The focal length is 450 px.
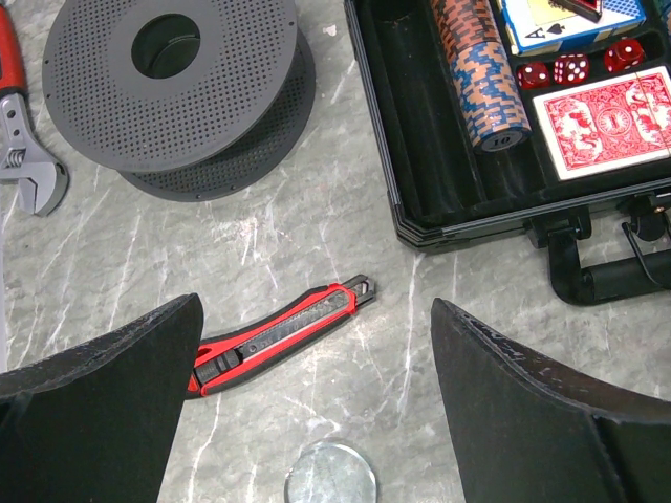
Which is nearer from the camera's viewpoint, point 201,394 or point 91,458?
point 91,458

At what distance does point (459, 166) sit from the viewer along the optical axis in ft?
1.086

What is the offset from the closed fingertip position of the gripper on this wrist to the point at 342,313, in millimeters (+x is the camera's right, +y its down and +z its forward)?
(12, 25, 170)

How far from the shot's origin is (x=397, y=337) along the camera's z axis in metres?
0.325

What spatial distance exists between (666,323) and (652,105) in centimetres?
14.8

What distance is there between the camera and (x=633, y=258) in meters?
0.294

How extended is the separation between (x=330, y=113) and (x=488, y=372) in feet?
1.018

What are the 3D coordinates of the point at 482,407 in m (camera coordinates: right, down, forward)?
(0.032, 0.034, 0.098)

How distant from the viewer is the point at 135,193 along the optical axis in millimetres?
382

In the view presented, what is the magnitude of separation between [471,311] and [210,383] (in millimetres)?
193

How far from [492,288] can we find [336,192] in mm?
137

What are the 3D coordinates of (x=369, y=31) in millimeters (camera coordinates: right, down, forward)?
(25, -164, 337)

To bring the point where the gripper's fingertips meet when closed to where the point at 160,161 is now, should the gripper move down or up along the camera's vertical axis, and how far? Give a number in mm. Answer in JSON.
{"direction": "up", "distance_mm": 80}

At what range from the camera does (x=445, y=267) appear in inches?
13.00

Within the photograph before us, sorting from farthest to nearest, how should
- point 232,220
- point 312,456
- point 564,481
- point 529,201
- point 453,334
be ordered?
point 232,220
point 312,456
point 529,201
point 453,334
point 564,481

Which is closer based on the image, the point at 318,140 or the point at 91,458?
the point at 91,458

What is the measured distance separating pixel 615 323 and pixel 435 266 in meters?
0.126

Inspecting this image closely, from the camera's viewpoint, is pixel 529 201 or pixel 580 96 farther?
pixel 580 96

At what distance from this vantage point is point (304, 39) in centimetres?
38.4

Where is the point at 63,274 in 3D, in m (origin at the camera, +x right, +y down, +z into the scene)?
(-0.229, 0.019, 0.377)

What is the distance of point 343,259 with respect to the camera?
0.343 metres

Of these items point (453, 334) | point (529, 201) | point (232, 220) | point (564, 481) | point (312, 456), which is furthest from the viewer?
point (232, 220)

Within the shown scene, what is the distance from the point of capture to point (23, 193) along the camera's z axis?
1.265 ft

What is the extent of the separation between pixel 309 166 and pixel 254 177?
0.151 feet

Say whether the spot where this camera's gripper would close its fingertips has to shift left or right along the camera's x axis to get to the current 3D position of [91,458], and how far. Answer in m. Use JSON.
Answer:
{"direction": "left", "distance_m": 0.038}

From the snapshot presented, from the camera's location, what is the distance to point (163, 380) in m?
0.115

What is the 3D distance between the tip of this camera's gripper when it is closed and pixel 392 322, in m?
0.188
